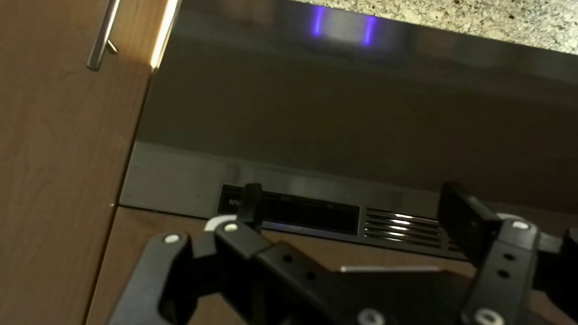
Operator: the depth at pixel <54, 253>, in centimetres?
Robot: 31.2 cm
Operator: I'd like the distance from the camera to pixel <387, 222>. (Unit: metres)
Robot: 0.349 m
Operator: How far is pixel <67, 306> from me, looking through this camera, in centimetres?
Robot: 30.3 cm
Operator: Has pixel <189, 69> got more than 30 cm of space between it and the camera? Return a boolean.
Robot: false
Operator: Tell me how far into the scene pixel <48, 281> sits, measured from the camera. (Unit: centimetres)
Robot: 30.5 cm
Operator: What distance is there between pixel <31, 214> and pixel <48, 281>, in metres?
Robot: 0.066 m
